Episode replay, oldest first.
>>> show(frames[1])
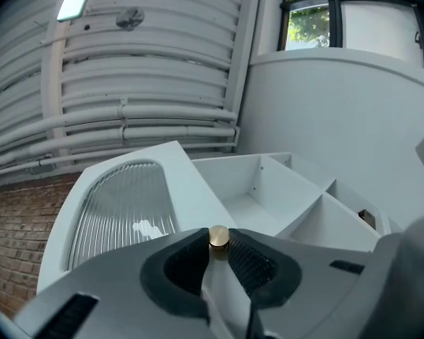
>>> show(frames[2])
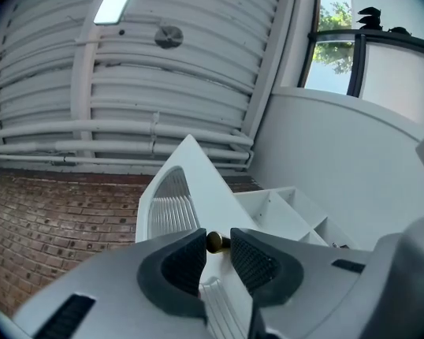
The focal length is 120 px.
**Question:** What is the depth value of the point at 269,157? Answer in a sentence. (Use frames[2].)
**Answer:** The point at 269,157 sits about 1252 mm away.

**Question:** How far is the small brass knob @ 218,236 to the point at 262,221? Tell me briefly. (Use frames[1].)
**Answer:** Close to 501 mm.

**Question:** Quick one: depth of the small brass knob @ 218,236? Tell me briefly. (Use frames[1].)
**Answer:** Roughly 100 mm.

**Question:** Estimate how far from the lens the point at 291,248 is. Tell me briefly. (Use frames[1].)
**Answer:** Estimated at 55 mm.

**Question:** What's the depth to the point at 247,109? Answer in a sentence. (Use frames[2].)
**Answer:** The point at 247,109 sits about 1417 mm away.

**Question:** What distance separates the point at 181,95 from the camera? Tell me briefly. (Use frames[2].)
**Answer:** Estimated at 1115 mm.

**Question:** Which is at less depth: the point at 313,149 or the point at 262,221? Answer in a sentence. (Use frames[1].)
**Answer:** Pretty sure it's the point at 262,221.

